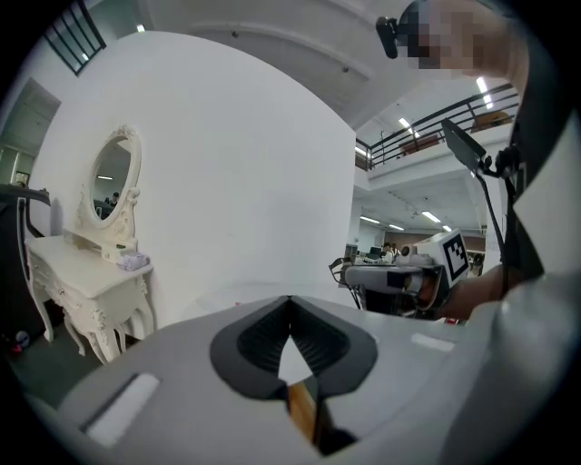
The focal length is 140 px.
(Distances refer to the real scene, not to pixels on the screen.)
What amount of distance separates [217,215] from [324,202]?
2.168ft

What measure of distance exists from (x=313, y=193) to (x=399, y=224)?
635.7 centimetres

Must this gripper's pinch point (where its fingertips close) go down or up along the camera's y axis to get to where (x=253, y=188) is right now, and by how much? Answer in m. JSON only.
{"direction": "up", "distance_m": 0.303}

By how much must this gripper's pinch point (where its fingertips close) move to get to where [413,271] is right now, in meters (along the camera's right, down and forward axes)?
(0.144, -0.006, 0.019)

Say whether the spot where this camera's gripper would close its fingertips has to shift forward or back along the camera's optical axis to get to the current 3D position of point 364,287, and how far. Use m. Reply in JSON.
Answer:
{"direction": "forward", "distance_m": 0.044}

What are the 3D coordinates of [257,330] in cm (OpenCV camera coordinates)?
(-1.7, 5.5, 6.6)

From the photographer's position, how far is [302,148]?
82.2cm

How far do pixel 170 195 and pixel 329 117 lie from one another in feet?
4.046

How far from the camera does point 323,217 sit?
2.900 feet

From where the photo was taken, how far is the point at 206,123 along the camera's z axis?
0.639m

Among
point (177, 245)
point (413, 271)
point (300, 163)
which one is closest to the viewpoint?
point (413, 271)

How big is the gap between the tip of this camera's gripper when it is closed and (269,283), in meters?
0.742

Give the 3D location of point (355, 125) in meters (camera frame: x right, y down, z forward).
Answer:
(2.170, -3.453, 3.530)

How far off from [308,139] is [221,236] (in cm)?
83.9

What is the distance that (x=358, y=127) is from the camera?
11.529 ft

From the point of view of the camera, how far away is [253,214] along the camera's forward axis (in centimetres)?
75.7

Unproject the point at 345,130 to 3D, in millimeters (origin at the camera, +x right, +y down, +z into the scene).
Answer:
(466, -834, 923)

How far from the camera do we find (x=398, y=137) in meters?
2.424

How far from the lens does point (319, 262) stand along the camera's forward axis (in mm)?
889

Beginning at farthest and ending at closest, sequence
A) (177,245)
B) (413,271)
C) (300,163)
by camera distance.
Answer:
(300,163) → (177,245) → (413,271)

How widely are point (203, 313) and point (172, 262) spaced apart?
44.8 centimetres

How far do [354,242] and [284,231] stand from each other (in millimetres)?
4242

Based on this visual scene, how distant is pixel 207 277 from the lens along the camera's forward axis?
2.279ft

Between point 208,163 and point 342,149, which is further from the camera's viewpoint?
point 342,149

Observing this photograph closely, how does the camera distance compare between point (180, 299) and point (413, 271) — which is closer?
point (413, 271)

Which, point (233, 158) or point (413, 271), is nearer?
point (413, 271)

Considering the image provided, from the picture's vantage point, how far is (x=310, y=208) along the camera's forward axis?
85.4 cm
